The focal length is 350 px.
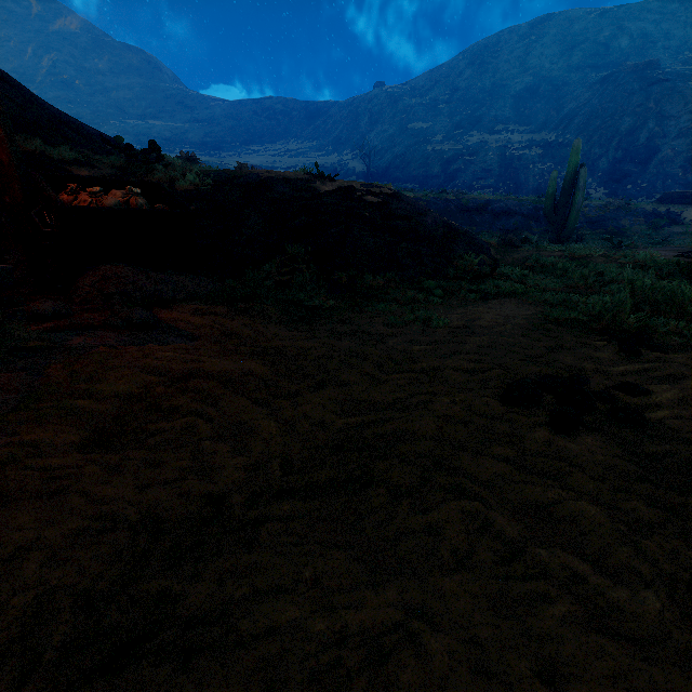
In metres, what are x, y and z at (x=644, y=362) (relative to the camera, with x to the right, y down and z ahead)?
(2.20, 0.12, 2.55)

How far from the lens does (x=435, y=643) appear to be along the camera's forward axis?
0.80 metres

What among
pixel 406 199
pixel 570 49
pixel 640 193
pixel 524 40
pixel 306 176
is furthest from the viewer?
pixel 524 40

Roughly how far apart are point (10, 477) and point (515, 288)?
5.80 metres

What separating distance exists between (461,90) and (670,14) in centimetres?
3269

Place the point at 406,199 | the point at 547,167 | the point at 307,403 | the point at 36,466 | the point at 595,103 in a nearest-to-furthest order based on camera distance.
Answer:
the point at 36,466, the point at 307,403, the point at 406,199, the point at 547,167, the point at 595,103

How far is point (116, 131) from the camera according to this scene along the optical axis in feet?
255

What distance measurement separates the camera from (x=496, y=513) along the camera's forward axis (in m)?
1.21

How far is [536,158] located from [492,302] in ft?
163

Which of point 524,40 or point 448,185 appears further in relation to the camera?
point 524,40

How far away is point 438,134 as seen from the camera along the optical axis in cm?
5897

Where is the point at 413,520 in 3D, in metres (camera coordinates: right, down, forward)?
(0.23, 0.60, 1.18)

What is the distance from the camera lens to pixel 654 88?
4059cm

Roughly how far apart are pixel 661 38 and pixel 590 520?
87.4m

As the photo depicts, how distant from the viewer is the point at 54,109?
824 centimetres

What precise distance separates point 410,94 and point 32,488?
93514mm

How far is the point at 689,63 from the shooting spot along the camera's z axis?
4581 centimetres

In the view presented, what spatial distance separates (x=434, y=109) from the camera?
214 ft

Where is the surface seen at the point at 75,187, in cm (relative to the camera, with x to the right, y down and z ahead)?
(-331, -193, 422)

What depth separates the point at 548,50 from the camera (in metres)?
62.5

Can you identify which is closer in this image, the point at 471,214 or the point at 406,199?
the point at 406,199

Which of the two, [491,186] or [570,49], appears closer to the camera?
[491,186]

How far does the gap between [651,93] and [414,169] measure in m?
27.9
